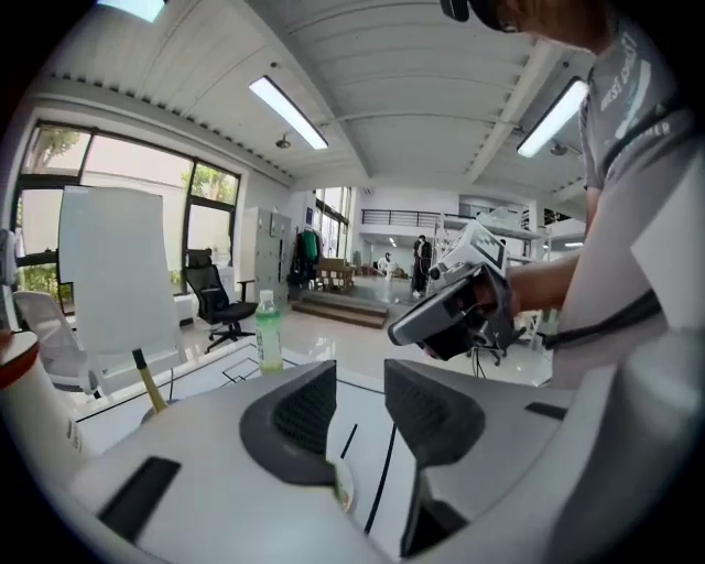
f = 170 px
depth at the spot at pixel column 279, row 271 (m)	3.14
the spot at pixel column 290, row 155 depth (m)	2.47
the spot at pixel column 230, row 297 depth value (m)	2.18
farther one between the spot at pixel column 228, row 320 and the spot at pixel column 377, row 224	spot at pixel column 377, row 224
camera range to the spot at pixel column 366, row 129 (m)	1.77
